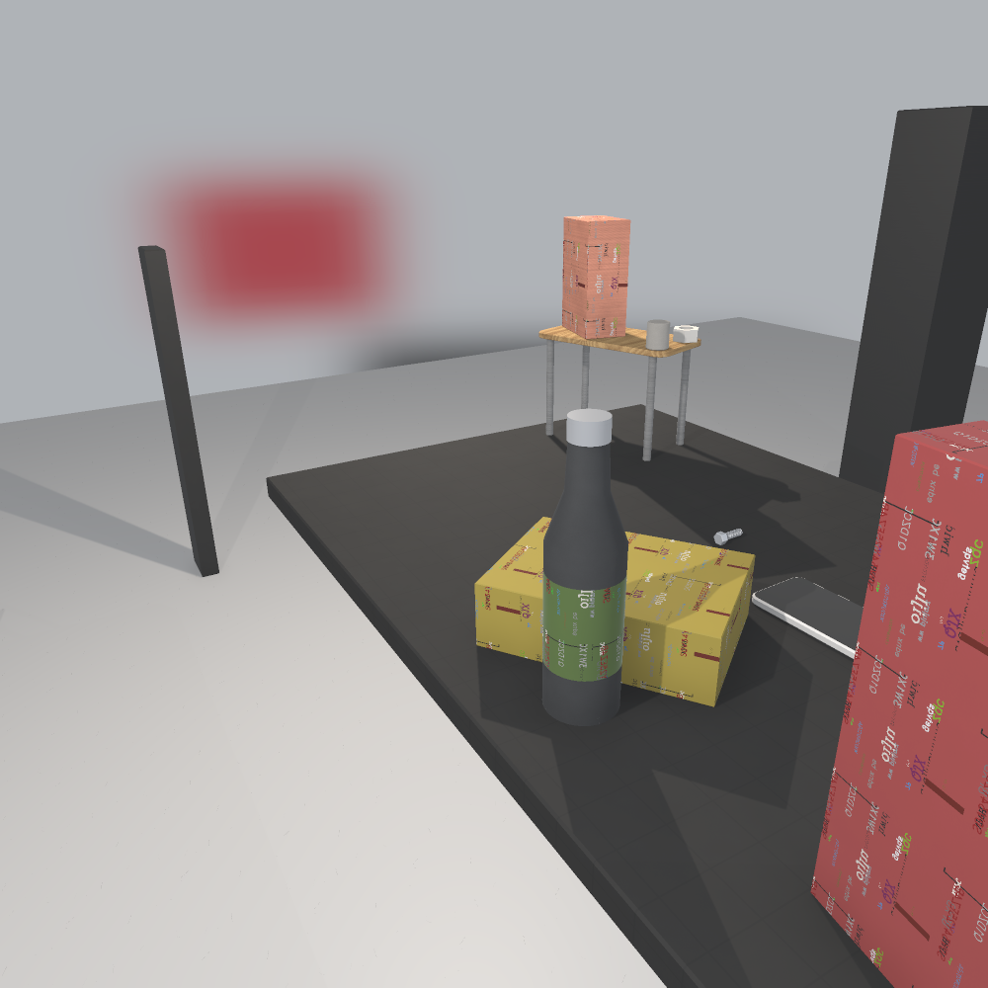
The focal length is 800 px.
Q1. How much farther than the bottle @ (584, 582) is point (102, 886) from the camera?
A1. 37.4 inches

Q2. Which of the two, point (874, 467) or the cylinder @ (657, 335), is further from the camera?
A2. point (874, 467)

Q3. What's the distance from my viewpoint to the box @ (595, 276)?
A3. 42.7 inches

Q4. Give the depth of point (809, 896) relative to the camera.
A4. 17.9 inches

